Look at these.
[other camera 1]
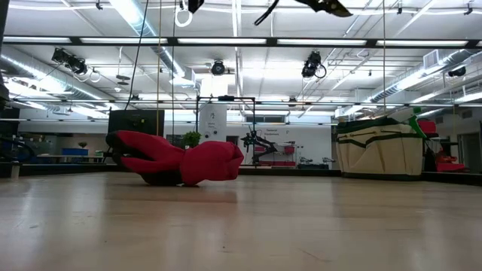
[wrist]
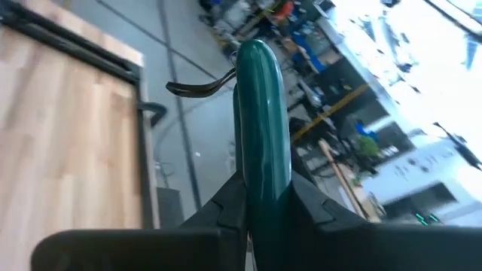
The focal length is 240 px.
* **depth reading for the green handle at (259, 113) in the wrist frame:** 0.088 meters
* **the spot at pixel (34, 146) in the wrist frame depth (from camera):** 0.432 meters
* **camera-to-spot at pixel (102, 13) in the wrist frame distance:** 2.343 meters
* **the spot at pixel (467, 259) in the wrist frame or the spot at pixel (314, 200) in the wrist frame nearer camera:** the spot at pixel (467, 259) in the wrist frame
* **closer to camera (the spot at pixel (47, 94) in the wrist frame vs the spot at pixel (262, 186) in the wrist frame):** the spot at pixel (262, 186) in the wrist frame
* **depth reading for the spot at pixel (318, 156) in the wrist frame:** 2.754 meters
